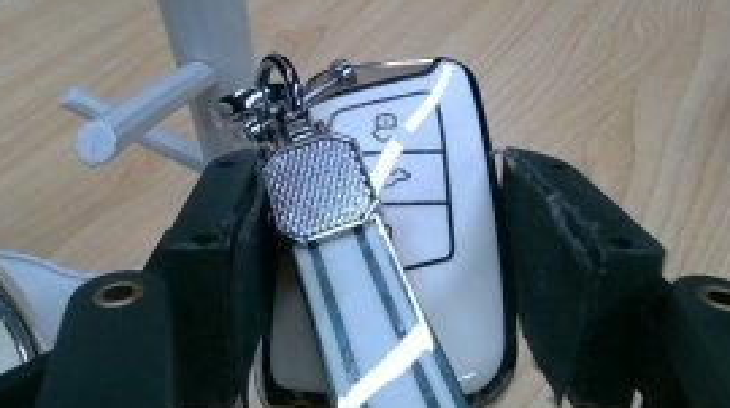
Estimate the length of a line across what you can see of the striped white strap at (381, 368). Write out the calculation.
True span ~ 1.4 cm
Opposite edges: (330, 385), (440, 349)
Span in pixels = sqrt((440 - 330)**2 + (385 - 349)**2) = 116 px
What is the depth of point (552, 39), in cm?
33.5
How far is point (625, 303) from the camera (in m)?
0.071
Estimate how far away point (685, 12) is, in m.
0.345
